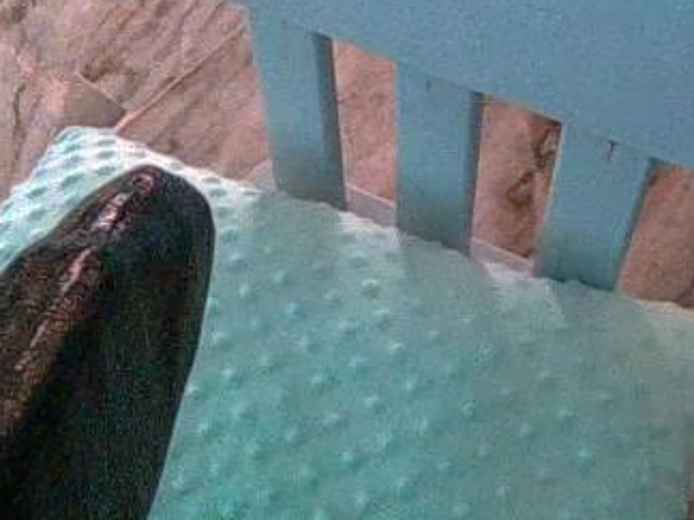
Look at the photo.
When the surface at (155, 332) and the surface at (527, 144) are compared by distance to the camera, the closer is the surface at (155, 332).
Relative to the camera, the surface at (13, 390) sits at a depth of 6.7 centimetres.
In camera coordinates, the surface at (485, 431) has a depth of 40.0 centimetres.
